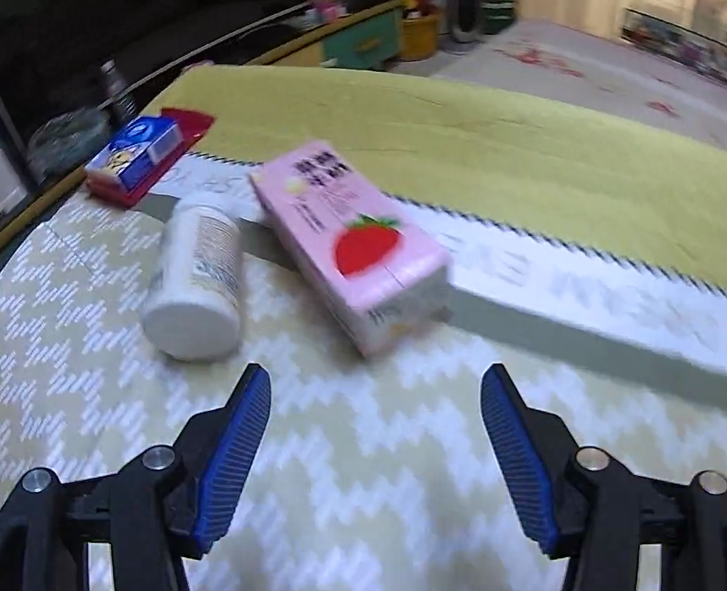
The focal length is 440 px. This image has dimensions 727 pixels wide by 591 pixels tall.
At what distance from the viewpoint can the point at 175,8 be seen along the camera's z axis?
1266mm

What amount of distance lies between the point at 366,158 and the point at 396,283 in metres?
0.142

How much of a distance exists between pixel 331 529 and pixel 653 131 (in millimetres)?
310

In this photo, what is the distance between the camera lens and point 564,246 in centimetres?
22.4

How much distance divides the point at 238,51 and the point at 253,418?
1.694 m

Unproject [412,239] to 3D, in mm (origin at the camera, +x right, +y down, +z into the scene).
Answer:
(21, -24, 191)

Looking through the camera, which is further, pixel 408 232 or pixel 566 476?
pixel 408 232

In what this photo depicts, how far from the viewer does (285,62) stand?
4.828 ft

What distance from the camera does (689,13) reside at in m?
1.554

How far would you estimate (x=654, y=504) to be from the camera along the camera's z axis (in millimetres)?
64

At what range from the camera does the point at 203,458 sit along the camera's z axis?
80 millimetres

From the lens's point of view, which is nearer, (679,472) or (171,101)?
(679,472)

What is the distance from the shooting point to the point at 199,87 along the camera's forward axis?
1.258ft

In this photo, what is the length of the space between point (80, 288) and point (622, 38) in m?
2.529

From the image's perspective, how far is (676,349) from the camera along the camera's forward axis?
175 mm

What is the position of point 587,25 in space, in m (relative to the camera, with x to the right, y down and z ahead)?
(1.338, -1.593, 1.985)

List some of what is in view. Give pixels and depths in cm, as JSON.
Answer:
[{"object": "white pill bottle", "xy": [199, 282], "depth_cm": 18.6}, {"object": "pink strawberry milk carton", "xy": [351, 243], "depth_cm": 19.4}, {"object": "tissue pack", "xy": [142, 154], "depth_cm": 30.8}]

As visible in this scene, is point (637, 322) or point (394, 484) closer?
point (394, 484)
